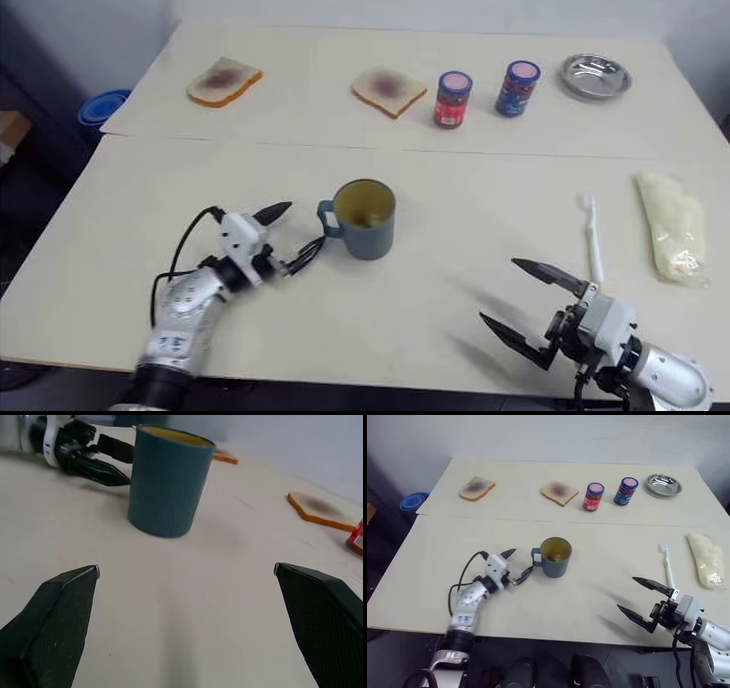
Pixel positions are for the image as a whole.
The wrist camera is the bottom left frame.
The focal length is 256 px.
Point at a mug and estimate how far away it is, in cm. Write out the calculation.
Pixel: (169, 480)
Edge pixels: (131, 475), (202, 490)
Span in pixels = sqrt((202 - 131)^2 + (490 - 475)^2) = 73 px
Real span: about 7.3 cm
Depth = focal length * real span / span in pixels = 256 * 7.3 / 73 = 25.6 cm
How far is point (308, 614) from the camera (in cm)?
8.0
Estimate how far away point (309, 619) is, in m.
0.079
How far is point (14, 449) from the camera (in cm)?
32.8
